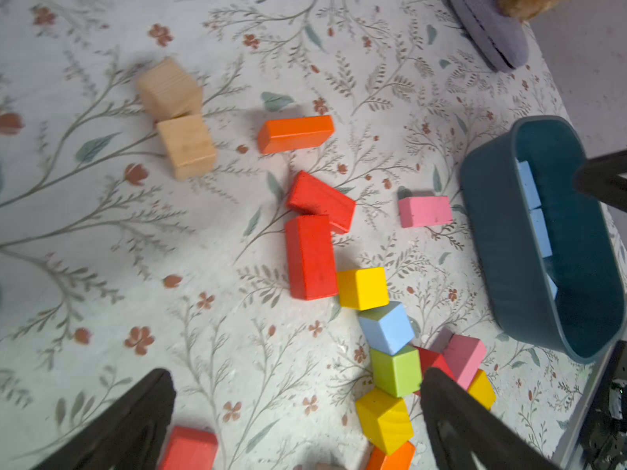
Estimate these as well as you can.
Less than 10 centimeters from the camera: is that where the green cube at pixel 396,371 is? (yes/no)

No.

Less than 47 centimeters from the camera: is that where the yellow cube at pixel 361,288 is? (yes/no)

Yes.

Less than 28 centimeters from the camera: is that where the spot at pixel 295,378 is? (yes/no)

Yes.

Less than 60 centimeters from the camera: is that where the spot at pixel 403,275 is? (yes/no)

Yes.

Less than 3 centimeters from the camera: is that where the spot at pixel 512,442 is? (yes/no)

No.

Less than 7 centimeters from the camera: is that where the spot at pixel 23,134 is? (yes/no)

No.

